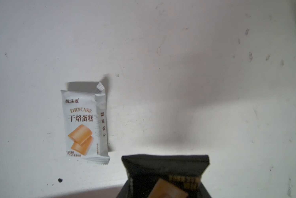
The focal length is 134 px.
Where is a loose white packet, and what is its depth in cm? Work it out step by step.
Position in the image: (85, 123)
Edge pixels: (64, 124), (106, 121)
Span in the image = √((106 − 64)² + (124 − 121)²) = 42 px
Actual span ≈ 4.7 cm
Depth = focal length × actual span / span in the image = 134 × 4.7 / 42 = 15.0 cm
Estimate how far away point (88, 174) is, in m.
0.173
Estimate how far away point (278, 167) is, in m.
0.153
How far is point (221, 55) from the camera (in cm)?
14.6
